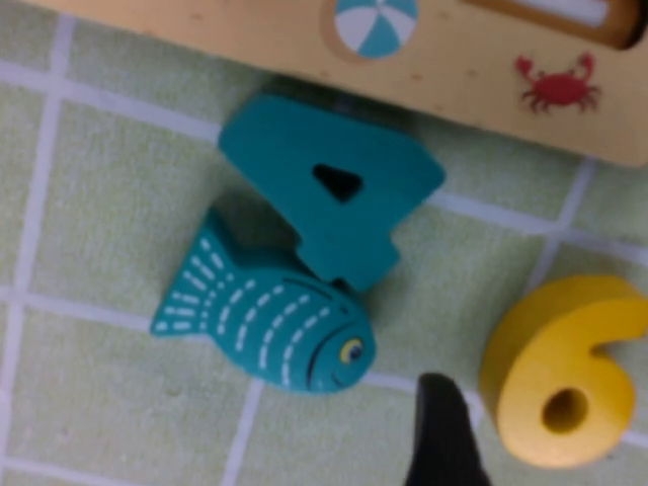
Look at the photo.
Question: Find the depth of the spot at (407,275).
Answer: I'd estimate 14.9 cm.

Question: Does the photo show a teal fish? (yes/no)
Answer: yes

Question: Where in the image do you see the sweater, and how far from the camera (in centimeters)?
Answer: I can't see the sweater here.

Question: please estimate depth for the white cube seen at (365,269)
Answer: I don't see any white cube in this image.

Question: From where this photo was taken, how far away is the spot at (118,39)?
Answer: 12.3 cm or so.

